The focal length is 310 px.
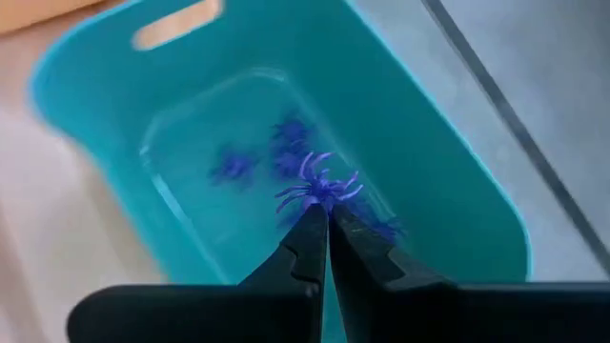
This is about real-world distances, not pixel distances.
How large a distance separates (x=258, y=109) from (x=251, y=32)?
0.158 ft

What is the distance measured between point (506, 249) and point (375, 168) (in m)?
0.086

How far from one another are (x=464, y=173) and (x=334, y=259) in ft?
0.302

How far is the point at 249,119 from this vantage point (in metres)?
0.207

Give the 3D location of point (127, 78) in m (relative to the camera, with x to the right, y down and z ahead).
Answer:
(-0.089, -0.046, 0.156)

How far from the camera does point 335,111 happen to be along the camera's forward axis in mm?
205

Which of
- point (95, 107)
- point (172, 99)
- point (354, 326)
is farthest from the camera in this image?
point (172, 99)

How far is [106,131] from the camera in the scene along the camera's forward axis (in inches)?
6.10

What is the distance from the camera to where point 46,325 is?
0.161 m

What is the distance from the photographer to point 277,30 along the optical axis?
188mm

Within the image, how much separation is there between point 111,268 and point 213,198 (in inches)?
2.69

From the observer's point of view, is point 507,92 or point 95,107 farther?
point 507,92

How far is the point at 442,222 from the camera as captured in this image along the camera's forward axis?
17.1 centimetres

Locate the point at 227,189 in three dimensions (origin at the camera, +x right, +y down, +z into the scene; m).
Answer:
(-0.047, 0.012, 0.193)

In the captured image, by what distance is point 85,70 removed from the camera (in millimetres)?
135

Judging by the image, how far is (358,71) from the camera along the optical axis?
171mm

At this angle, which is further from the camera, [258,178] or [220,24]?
[258,178]
